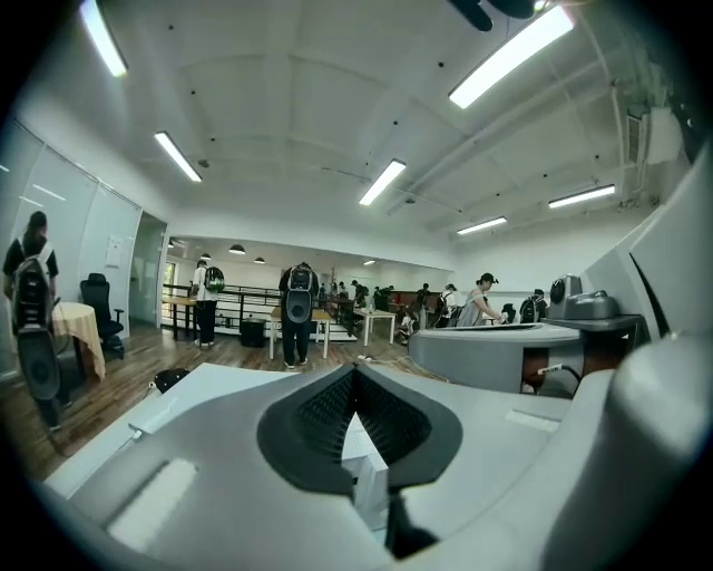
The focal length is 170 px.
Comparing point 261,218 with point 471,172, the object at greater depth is point 261,218.
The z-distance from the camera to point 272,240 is 331 cm.
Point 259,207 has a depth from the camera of 321 cm.
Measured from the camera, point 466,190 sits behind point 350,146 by 43 cm.
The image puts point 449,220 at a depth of 398 cm.
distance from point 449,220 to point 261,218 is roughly 461 cm
